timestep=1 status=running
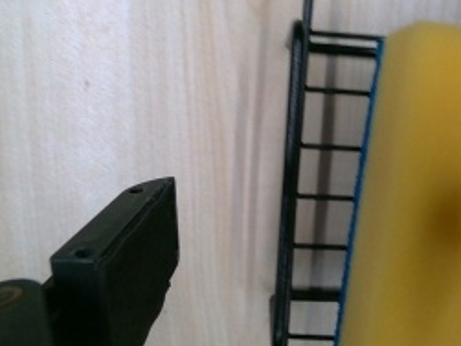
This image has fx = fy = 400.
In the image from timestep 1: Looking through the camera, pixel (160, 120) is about 16.7 cm away.
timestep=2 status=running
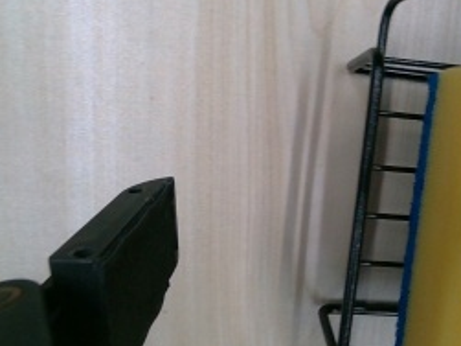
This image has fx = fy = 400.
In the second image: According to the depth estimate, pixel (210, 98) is 16.5 cm from the camera.
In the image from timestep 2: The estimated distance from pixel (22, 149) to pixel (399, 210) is 16.0 cm.
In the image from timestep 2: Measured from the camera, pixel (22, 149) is 17.3 cm away.
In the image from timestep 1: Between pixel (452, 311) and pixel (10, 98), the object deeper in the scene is pixel (10, 98).
